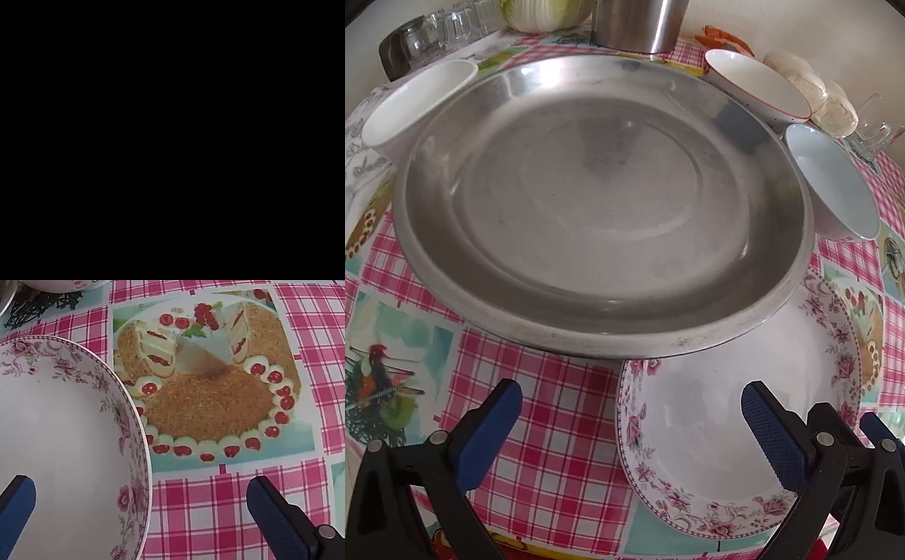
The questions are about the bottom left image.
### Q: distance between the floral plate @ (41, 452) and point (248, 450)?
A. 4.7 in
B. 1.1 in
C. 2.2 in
A. 4.7 in

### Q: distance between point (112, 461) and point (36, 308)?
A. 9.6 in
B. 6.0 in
B. 6.0 in

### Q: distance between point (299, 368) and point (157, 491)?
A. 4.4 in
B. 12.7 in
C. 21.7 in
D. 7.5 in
A. 4.4 in

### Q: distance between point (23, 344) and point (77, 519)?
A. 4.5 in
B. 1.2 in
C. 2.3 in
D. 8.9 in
A. 4.5 in

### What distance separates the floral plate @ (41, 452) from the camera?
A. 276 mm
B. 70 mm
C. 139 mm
C. 139 mm

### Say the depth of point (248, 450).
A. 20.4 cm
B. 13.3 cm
B. 13.3 cm

